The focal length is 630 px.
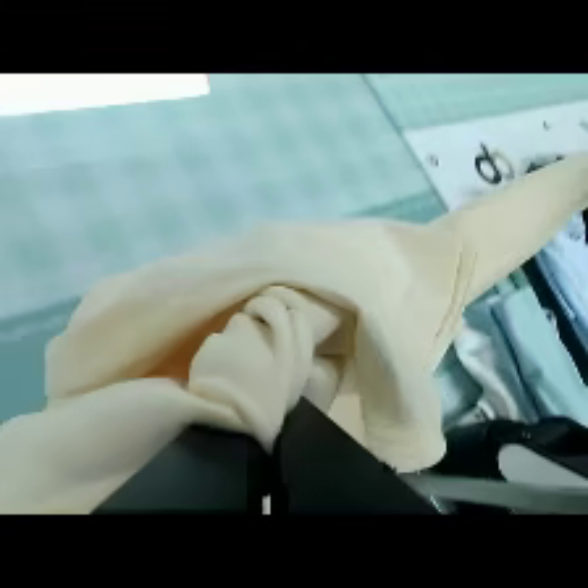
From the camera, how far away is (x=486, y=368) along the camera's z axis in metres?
0.85

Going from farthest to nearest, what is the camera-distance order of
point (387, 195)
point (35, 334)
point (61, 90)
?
point (387, 195)
point (61, 90)
point (35, 334)

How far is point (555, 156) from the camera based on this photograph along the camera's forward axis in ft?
4.12

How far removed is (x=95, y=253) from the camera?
0.65 meters

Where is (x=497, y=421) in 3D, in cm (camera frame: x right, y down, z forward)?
(26.7, 14.0, 75.2)

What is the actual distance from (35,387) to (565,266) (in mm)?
831

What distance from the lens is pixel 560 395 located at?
0.86m

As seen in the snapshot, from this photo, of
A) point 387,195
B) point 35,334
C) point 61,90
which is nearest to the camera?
point 35,334

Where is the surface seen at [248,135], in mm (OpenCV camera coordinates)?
(-35, -226, 842)

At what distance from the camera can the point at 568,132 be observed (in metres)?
1.33

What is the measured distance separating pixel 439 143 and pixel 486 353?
398 mm

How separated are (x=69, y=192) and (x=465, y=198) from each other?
2.142 ft

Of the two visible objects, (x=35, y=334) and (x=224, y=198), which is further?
(x=224, y=198)

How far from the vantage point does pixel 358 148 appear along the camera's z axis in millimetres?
949

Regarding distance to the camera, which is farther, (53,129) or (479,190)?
(479,190)

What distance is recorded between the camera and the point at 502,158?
45.27 inches

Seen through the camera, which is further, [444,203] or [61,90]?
[444,203]

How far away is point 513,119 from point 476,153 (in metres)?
0.19

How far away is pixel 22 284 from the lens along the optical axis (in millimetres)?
598

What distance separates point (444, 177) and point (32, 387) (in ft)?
2.43

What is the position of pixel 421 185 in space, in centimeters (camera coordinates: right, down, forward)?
(23.1, -18.8, 99.0)

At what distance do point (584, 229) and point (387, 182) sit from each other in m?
0.39

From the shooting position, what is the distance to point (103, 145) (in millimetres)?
717
